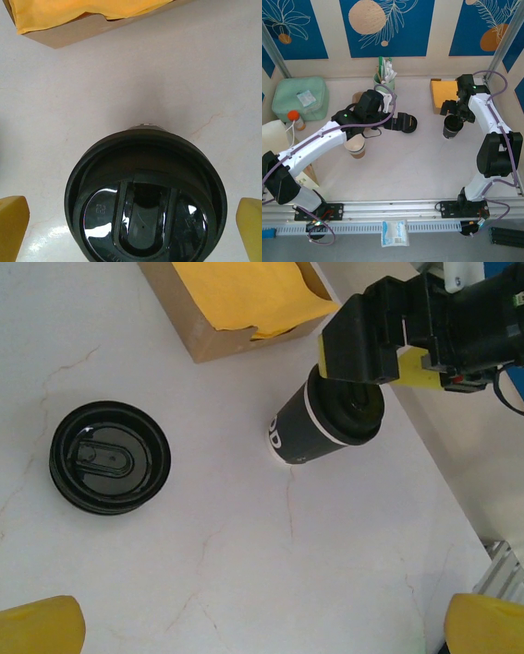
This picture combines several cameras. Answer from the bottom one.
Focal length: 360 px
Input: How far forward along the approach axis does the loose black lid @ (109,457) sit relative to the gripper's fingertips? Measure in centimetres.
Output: 20.8 cm.
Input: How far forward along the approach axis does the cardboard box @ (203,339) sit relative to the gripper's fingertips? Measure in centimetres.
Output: 33.9 cm.
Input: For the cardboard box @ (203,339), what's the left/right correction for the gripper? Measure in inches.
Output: Left: 2.4 in.
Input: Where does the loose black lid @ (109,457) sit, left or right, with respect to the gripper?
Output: Left.
